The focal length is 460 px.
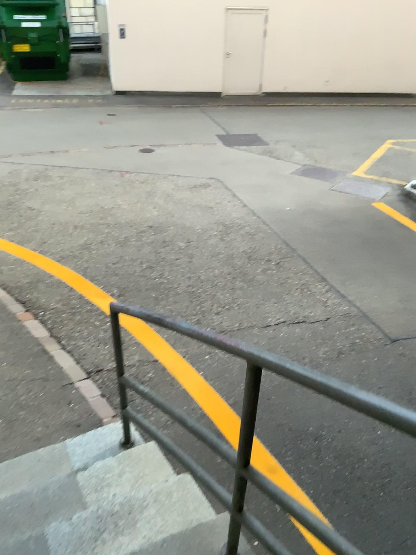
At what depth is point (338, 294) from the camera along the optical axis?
4109 mm

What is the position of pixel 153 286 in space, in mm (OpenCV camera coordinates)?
(-488, 134, 4211)

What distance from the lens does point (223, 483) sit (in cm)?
237

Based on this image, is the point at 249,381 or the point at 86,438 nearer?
the point at 249,381

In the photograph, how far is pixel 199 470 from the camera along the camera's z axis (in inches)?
69.1

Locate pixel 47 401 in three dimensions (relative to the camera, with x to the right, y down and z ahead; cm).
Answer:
(-102, 83, 294)

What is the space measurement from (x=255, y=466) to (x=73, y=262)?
110 inches

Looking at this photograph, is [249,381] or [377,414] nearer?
[377,414]

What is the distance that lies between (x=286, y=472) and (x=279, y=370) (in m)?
1.76

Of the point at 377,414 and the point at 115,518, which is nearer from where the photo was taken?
the point at 377,414

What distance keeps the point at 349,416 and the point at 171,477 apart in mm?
1255

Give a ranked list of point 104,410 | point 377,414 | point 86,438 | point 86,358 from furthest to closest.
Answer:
1. point 86,358
2. point 104,410
3. point 86,438
4. point 377,414

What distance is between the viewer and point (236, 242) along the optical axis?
16.2 feet

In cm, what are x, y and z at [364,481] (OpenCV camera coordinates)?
(85, 114, 251)

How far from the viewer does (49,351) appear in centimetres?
337

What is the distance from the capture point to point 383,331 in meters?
3.63

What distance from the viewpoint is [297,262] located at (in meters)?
4.62

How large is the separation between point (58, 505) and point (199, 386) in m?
0.88

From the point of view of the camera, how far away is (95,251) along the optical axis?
185 inches

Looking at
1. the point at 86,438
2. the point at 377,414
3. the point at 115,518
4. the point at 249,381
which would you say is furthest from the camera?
the point at 86,438

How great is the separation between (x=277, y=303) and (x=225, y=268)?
28.6 inches

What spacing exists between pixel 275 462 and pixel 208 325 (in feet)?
4.41

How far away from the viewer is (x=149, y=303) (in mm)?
4023
